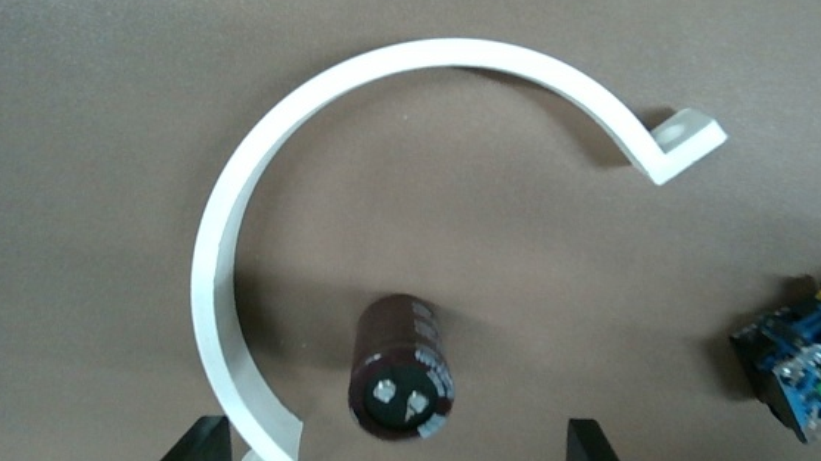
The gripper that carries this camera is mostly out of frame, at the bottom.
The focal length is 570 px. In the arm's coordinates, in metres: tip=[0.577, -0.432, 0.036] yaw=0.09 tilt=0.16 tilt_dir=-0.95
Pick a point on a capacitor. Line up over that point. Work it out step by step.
Capacitor: pixel (398, 368)
Going straight down, the gripper lands at: (396, 380)
Gap right in the picture ≈ 0.000 m
Gap up in the picture ≈ 0.027 m
Picture right, in the arm's axes = (cos(yaw), sin(yaw)) = (cos(0.09), sin(0.09)) = (0.996, 0.090)
Picture up, in the arm's axes = (-sin(yaw), cos(yaw)) = (-0.090, 0.996)
Move = gap right × picture right + gap up × picture up = 0.000 × (0.996, 0.090) + 0.027 × (-0.090, 0.996) = (-0.002, 0.027) m
Goal = tip + move = (0.577, -0.432) + (-0.002, 0.027) = (0.575, -0.405) m
Length of the move = √((-0.002)² + 0.027²) = 0.027 m
Lined up before moving (within 0.02 m)? 0.027 ≥ 0.02, so no
